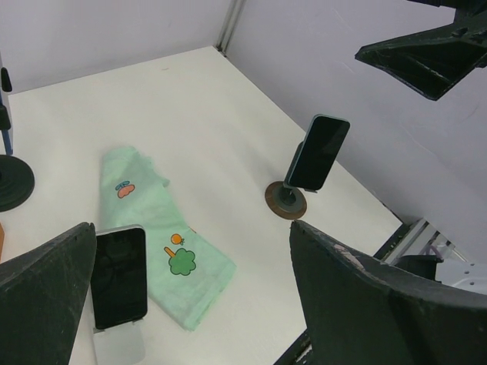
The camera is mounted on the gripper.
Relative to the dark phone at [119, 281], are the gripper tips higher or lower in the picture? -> higher
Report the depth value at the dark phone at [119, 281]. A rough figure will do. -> approximately 41 centimeters
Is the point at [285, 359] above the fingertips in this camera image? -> no
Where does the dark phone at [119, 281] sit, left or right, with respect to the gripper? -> left
